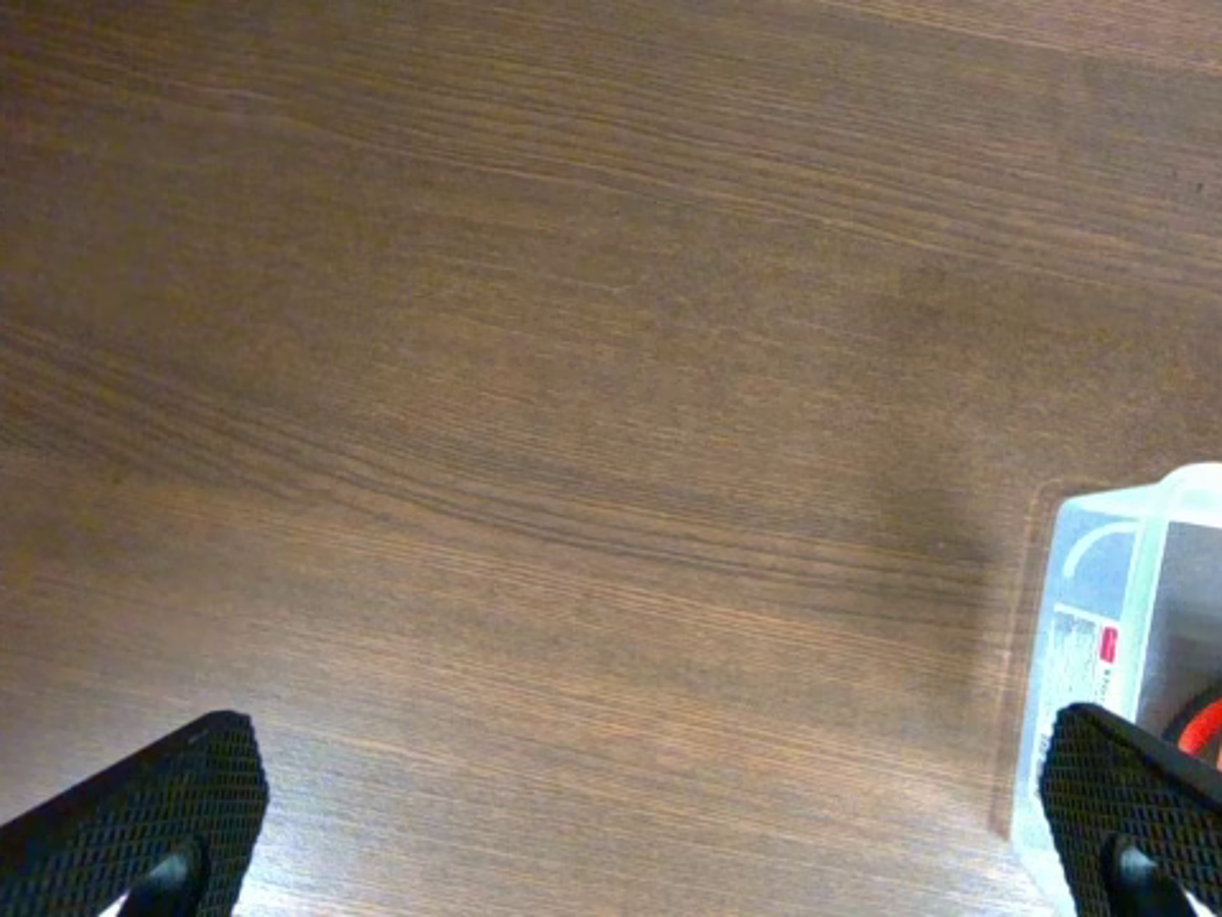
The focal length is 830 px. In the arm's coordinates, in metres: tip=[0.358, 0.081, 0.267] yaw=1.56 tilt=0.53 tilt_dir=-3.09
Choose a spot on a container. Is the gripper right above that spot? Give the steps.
Container: pixel (1192, 559)
Spot straight below the gripper: (680, 578)
Error right in the image ≈ 0.228 m
Error up in the image ≈ 0.011 m
Image right, in the arm's axes = (cos(yaw), sin(yaw)) = (cos(1.56), sin(1.56)) = (0.011, 1.000)
Image up, in the arm's axes = (-sin(yaw), cos(yaw)) = (-1.000, 0.011)
Move = error right · image right + error up · image up = 0.228 · (0.011, 1.000) + 0.011 · (-1.000, 0.011) = (-0.008, 0.228) m
New position = tip + move = (0.358, 0.081) + (-0.008, 0.228) = (0.350, 0.309) m
Length of the move = √((-0.008)² + 0.228²) = 0.228 m
Lined up (within 0.02 m)? 0.228 ≥ 0.02, so no
